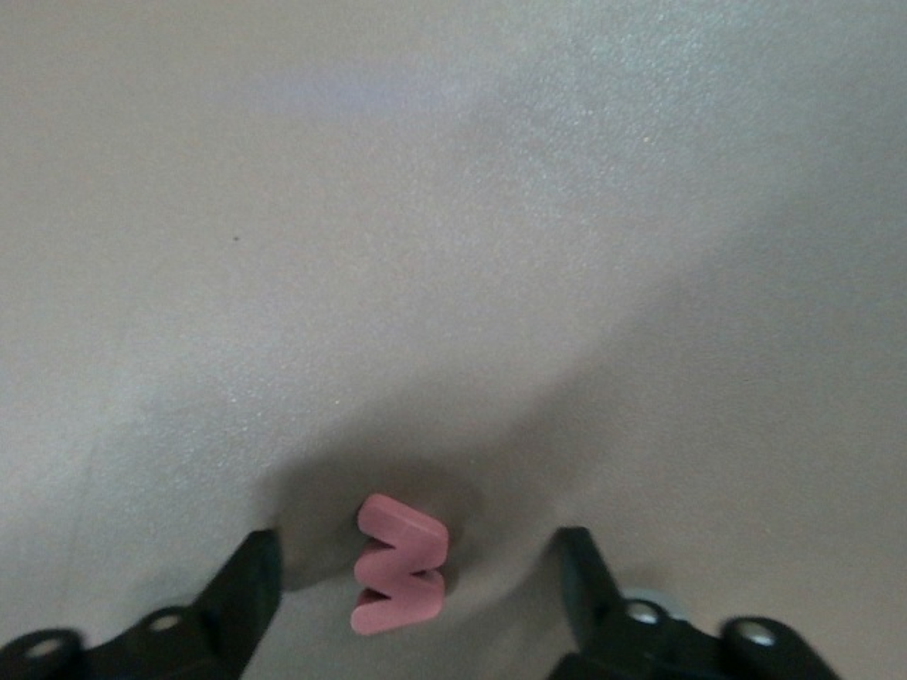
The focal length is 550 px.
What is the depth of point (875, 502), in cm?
14.4
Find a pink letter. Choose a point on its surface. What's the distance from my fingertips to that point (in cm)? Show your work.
Where the fingertips would meet: at (420, 541), depth ≈ 16.4 cm
Pink letter: at (400, 584), depth ≈ 14.4 cm
Ahead = object depth - fingertip depth = 14.4 - 16.4 = -2.0 cm
Right of the fingertips ≈ -0.4 cm
Down from the fingertips ≈ 0.4 cm
Straight-line distance = sqrt(ahead^2 + right^2 + down^2) = sqrt((-2.0)^2 + (-0.4)^2 + 0.4^2) = 2.1 cm
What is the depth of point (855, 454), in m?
0.143
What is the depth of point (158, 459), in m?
0.152
